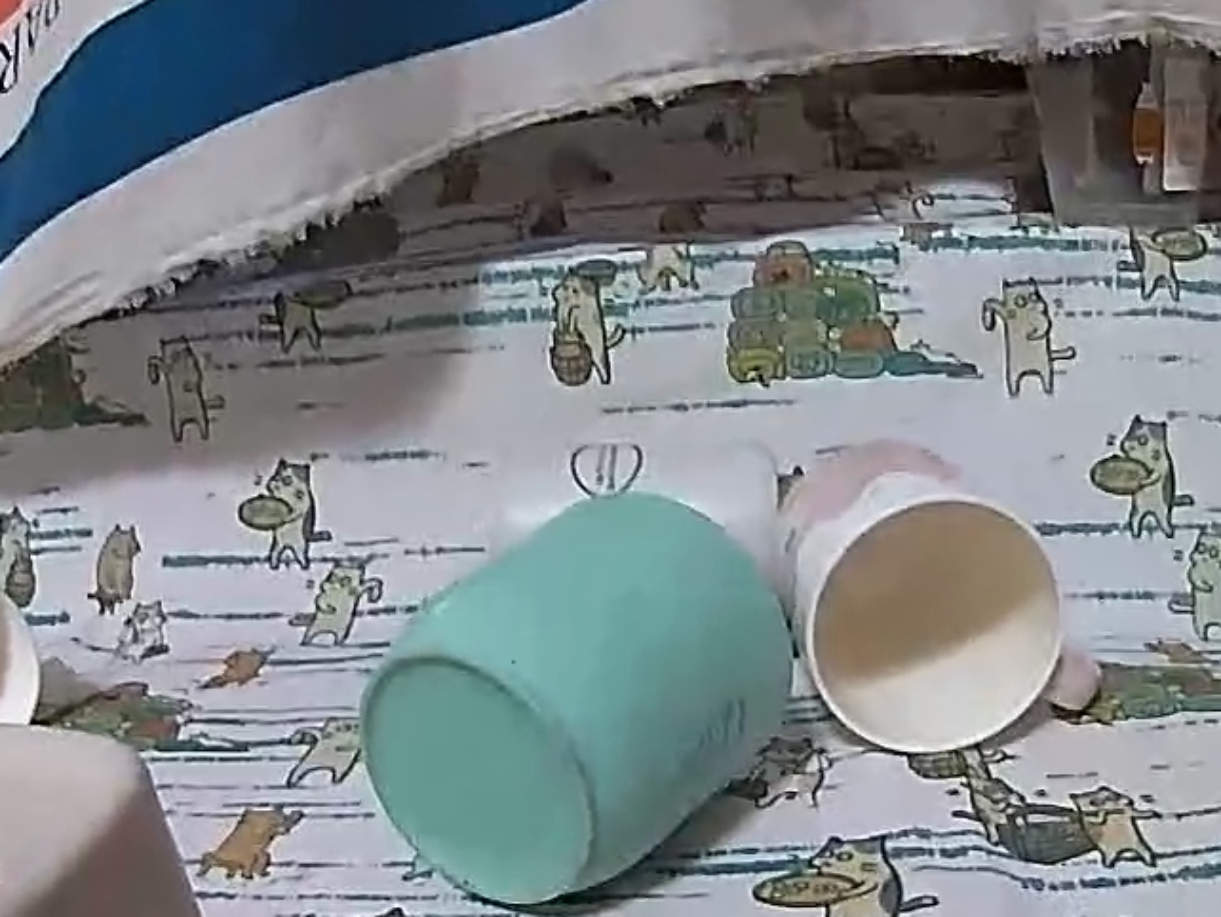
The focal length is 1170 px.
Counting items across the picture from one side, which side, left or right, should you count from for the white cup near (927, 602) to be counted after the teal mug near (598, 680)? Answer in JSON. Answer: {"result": "left"}
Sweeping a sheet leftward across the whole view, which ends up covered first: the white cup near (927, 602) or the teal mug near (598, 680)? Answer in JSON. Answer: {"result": "the white cup"}
